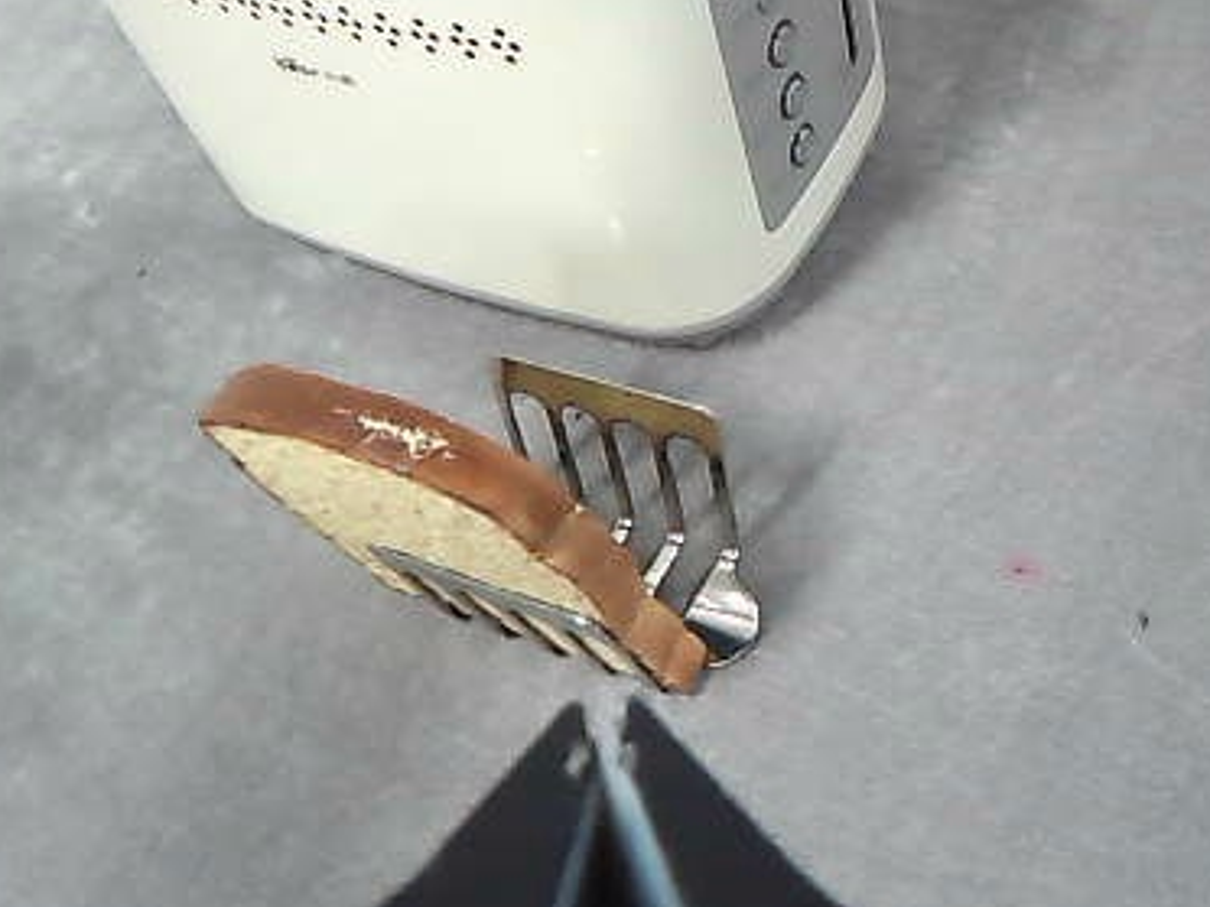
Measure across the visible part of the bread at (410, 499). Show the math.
Real span ≈ 13.2 cm
Endpoints: (207, 412), (668, 609)
Apparent span = √((668 - 207)² + (609 - 412)²) = 501 px
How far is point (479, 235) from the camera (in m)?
0.480
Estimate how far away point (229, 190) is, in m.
0.564
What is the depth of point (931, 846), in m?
0.394
